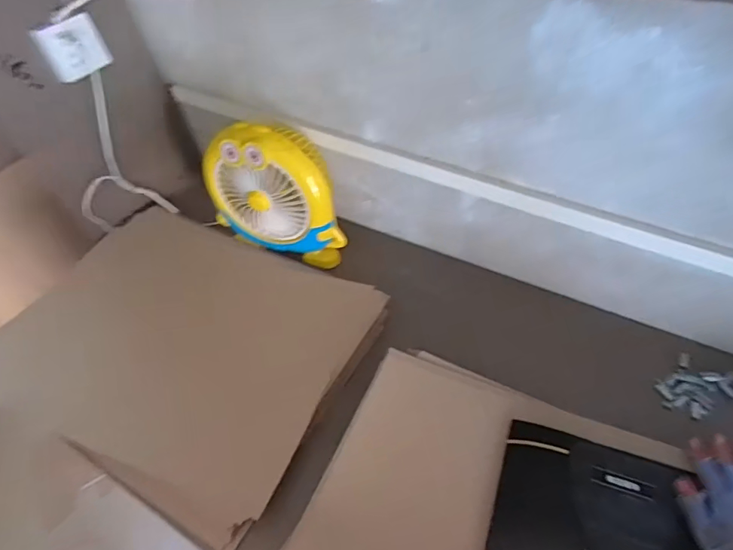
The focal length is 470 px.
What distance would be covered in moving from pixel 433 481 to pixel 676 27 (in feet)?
1.88

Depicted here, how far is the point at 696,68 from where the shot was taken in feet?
1.53

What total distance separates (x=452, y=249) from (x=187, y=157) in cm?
62.5

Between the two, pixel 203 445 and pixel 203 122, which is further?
pixel 203 122

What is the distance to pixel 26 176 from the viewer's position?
1.25 m

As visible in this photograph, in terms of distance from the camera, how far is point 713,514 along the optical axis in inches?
19.29

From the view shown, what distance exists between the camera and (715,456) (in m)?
0.55

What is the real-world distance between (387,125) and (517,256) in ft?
1.06

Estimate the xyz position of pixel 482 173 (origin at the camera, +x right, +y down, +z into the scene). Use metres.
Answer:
(0.183, -0.160, 0.728)

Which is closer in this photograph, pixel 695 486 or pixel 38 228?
pixel 695 486

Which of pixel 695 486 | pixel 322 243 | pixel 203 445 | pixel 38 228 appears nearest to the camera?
pixel 695 486

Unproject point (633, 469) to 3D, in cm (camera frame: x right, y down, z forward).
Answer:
(32.5, 23.7, 55.2)

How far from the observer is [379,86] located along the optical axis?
72.1 centimetres

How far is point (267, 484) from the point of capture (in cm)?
62.0

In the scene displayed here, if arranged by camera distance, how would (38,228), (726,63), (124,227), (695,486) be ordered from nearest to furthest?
(726,63) < (695,486) < (124,227) < (38,228)

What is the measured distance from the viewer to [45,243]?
139.0 cm

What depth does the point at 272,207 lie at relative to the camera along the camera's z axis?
82.8 centimetres

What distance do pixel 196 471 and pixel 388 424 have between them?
26.2 cm

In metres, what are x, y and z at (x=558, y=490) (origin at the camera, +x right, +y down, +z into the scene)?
(0.241, 0.270, 0.574)

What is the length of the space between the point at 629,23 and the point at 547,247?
0.36 meters

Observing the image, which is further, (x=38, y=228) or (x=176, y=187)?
(x=38, y=228)

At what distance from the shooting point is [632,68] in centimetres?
51.8

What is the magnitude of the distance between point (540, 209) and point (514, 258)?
0.452ft
